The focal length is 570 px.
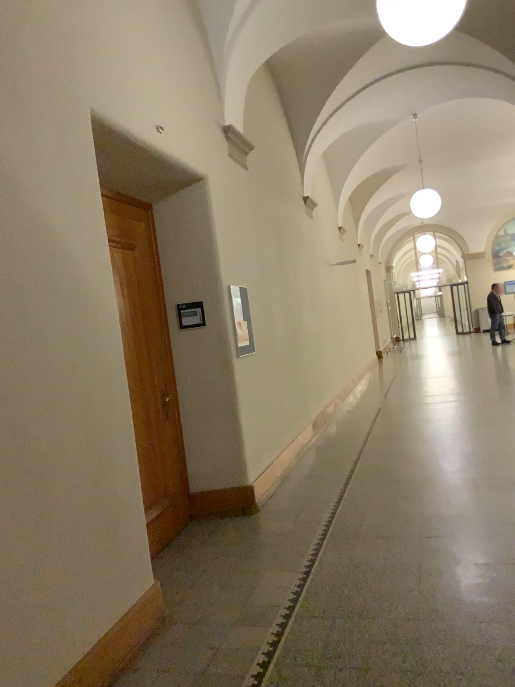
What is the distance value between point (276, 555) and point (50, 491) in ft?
6.03

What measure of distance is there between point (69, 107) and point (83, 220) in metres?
0.54

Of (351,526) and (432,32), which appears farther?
(351,526)

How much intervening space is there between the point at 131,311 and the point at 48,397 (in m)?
1.83

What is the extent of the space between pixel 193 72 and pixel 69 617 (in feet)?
12.6

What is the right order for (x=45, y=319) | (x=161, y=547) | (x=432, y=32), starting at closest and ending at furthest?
1. (x=45, y=319)
2. (x=432, y=32)
3. (x=161, y=547)

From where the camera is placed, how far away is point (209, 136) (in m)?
4.66

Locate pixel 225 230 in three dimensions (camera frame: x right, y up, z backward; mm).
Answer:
(-257, 873, -4723)

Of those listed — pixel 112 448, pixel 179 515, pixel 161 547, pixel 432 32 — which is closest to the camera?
pixel 112 448

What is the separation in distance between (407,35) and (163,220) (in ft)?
7.10

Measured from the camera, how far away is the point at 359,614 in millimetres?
2785

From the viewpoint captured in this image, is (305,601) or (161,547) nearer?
(305,601)

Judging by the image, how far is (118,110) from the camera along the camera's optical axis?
126 inches

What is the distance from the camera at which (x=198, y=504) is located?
4531 millimetres

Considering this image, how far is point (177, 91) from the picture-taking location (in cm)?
408

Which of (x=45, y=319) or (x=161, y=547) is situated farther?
(x=161, y=547)

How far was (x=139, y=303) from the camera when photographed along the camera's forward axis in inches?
165

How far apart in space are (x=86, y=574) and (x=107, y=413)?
0.71 meters

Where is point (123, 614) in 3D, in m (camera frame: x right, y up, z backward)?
(-0.62, -1.30, -2.65)

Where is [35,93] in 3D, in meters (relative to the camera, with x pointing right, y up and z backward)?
(-0.96, 1.04, -2.45)

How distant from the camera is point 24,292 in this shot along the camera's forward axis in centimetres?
225

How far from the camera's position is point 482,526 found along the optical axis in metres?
3.67

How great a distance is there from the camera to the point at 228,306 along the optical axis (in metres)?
4.58
